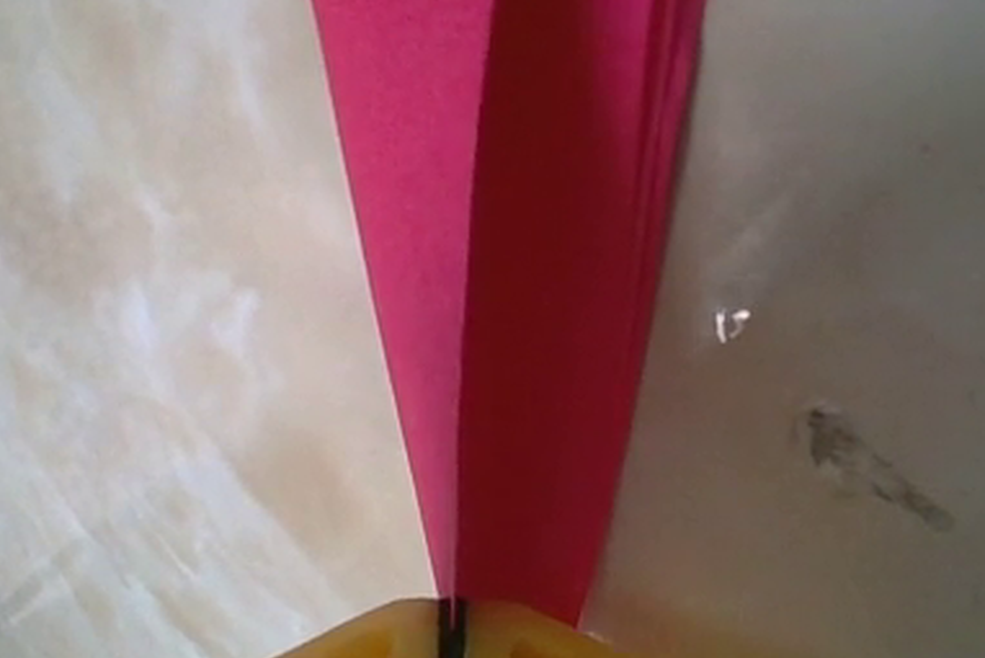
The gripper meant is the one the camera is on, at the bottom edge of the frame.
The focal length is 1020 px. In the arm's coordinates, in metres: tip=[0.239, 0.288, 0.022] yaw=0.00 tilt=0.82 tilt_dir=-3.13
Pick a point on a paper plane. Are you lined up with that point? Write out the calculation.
Paper plane: at (501, 27)
Where the gripper would land if lowered straight down: (549, 586)
Offset right in the image ≈ -0.001 m
Offset up in the image ≈ 0.056 m
Image right, in the arm's axes = (cos(yaw), sin(yaw)) = (cos(0.00), sin(0.00)) = (1.000, 0.000)
Image up, in the arm's axes = (-sin(yaw), cos(yaw)) = (0.000, 1.000)
Move = offset right * image right + offset up * image up = -0.001 * (1.000, 0.000) + 0.056 * (0.000, 1.000) = (-0.001, 0.056) m
New position = tip + move = (0.239, 0.288) + (-0.001, 0.056) = (0.238, 0.344) m
Distance to move = sqrt((-0.001)^2 + 0.056^2) = 0.056 m
Lined up (within 0.02 m)? 0.056 >= 0.02, so no
